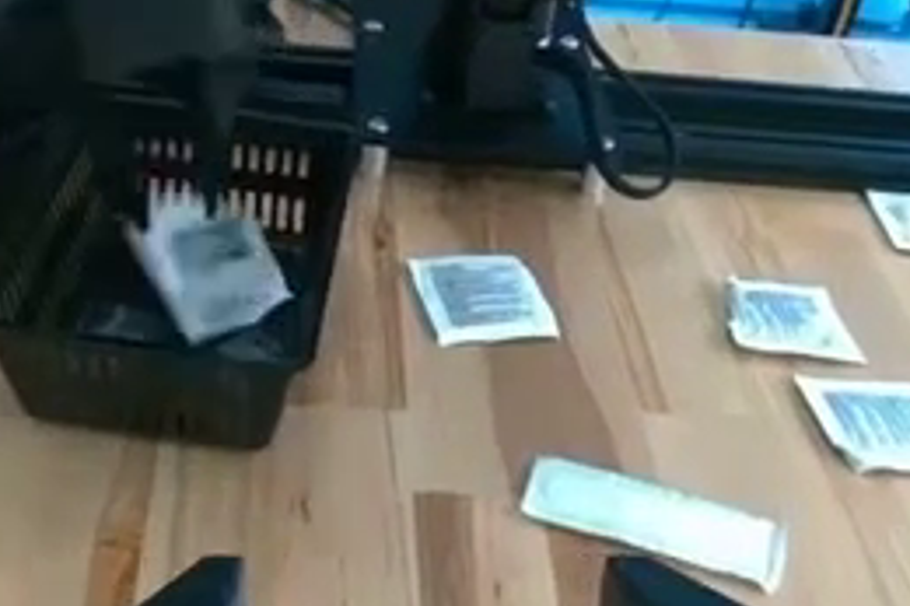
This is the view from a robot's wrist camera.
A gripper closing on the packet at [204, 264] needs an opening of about 5cm.
